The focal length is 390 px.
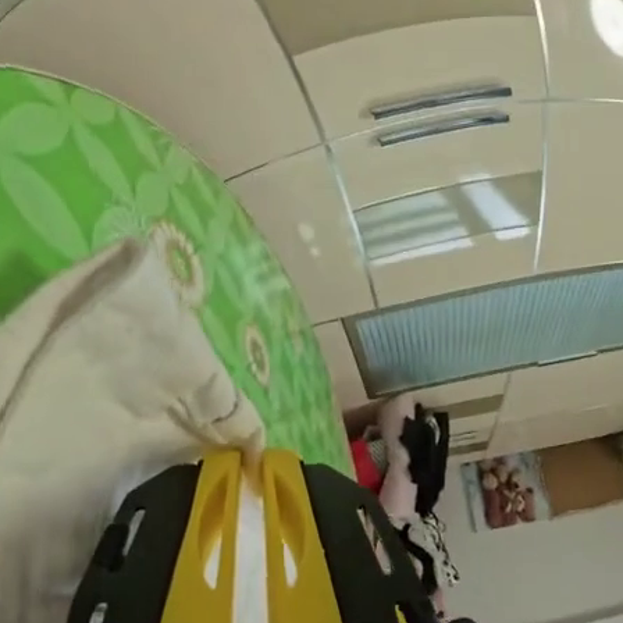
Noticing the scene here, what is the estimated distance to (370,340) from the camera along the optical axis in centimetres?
126.9

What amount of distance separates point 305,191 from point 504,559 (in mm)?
2465

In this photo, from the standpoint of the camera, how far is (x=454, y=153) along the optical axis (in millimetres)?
826

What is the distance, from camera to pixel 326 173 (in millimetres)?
844

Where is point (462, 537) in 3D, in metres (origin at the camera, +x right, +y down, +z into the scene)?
(1.059, 1.364, 2.199)

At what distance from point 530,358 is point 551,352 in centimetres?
8.9

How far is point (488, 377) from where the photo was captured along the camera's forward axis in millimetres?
1496

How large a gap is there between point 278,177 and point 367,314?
0.51 metres

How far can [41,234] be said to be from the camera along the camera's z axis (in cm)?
18.5

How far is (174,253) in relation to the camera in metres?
0.34

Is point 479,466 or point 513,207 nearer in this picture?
point 513,207

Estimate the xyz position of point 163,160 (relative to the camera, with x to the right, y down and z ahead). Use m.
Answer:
(-0.136, -0.158, 0.374)

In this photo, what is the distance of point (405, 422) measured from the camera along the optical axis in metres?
1.43

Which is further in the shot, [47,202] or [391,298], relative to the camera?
[391,298]

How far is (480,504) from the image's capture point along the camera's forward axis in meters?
2.30

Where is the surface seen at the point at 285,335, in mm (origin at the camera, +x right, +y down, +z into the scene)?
(-40, 37, 619)

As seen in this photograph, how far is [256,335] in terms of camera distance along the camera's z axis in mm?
480

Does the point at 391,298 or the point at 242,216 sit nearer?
the point at 242,216

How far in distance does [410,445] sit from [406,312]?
512 mm

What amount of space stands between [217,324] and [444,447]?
1.34 m

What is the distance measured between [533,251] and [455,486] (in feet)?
6.32

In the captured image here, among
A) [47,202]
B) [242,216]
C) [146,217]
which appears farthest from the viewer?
[242,216]

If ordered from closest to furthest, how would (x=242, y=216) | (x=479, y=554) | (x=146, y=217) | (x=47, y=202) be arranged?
(x=47, y=202)
(x=146, y=217)
(x=242, y=216)
(x=479, y=554)
